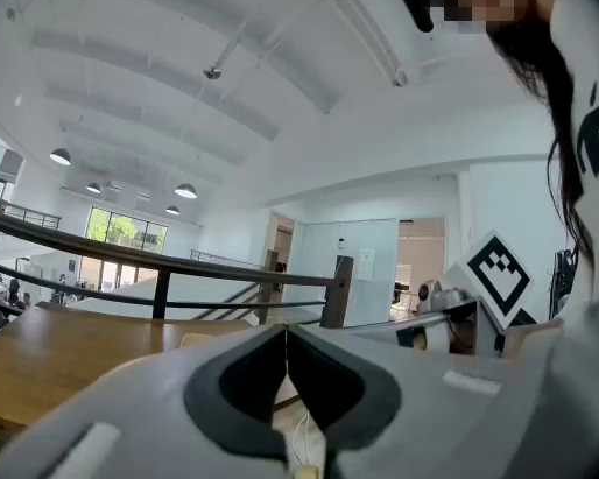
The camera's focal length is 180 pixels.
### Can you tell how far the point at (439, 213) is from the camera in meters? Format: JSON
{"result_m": 2.79}

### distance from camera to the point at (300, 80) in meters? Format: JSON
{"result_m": 2.05}

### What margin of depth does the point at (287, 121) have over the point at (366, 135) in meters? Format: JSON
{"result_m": 1.09}

